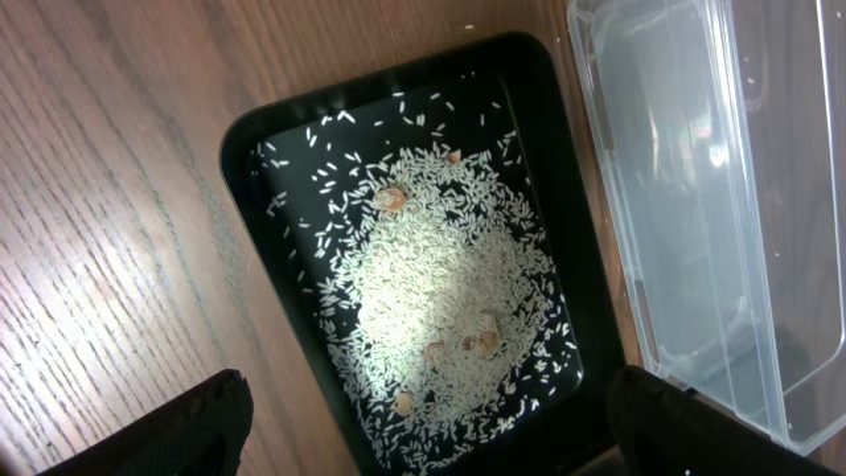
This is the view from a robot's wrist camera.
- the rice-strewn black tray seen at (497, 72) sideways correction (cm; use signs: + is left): -4.6
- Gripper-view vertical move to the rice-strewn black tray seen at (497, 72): up
